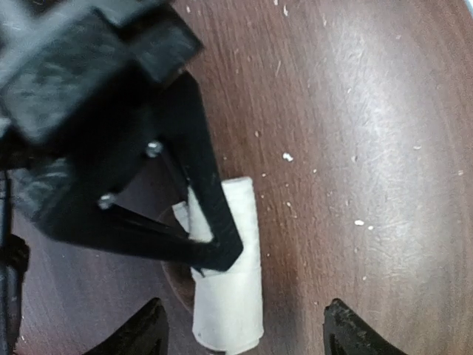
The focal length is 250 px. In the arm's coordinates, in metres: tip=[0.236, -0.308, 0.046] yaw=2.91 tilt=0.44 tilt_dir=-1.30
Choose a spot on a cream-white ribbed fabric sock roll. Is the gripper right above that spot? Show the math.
Cream-white ribbed fabric sock roll: at (227, 327)
Going straight down, the gripper lands at: (254, 294)
Gap right in the image ≈ -0.011 m
Gap up in the image ≈ -0.015 m
Image right, in the arm's axes = (cos(yaw), sin(yaw)) = (cos(2.91), sin(2.91)) = (-0.973, 0.230)
Image up, in the arm's axes = (-sin(yaw), cos(yaw)) = (-0.230, -0.973)
Move = gap right * image right + gap up * image up = -0.011 * (-0.973, 0.230) + (-0.015) * (-0.230, -0.973) = (0.014, 0.012) m
Target = tip + move = (0.236, -0.308) + (0.014, 0.012) = (0.250, -0.296) m
Length of the move = sqrt(0.014^2 + 0.012^2) = 0.018 m
Lined up (within 0.02 m)? 0.018 < 0.02, so yes
